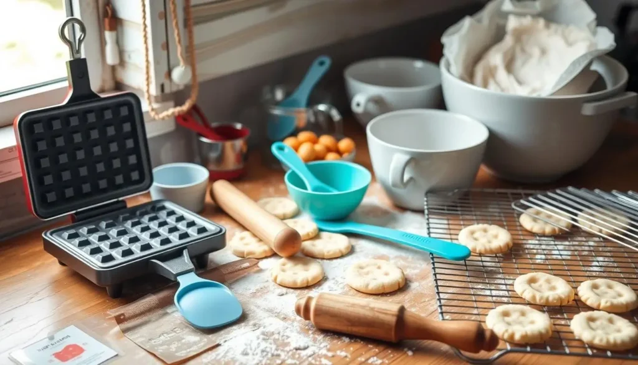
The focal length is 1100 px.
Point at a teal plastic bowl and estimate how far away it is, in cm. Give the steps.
Location: (336, 179)
Endpoints: (290, 196), (371, 180)
Size in pixels = sqrt((371 - 290)^2 + (196 - 180)^2) = 83 px
Real size ≈ 10.9 cm
Distance from the camera = focal length * real size / size in pixels = 1100 * 10.9 / 83 = 144.5 cm
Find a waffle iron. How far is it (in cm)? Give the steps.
Location: (99, 184)
Endpoints: (59, 29), (168, 277)
Size in pixels = sqrt((168 - 59)^2 + (277 - 29)^2) = 271 px
Real size ≈ 32.7 cm
Distance from the camera = focal length * real size / size in pixels = 1100 * 32.7 / 271 = 132.7 cm
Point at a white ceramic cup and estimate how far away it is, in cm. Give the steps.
Location: (424, 153)
Endpoints: (372, 160), (485, 142)
Size in pixels = sqrt((485 - 372)^2 + (160 - 142)^2) = 114 px
Real size ≈ 15.6 cm
Distance from the camera = focal length * real size / size in pixels = 1100 * 15.6 / 114 = 150.5 cm
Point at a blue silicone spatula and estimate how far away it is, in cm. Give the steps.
Location: (399, 238)
Endpoints: (314, 221), (470, 253)
Size in pixels = sqrt((470 - 314)^2 + (253 - 221)^2) = 159 px
Real size ≈ 19.8 cm
Distance from the camera = focal length * real size / size in pixels = 1100 * 19.8 / 159 = 137.0 cm
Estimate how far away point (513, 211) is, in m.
1.492
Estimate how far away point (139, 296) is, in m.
1.286
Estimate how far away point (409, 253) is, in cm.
138.5
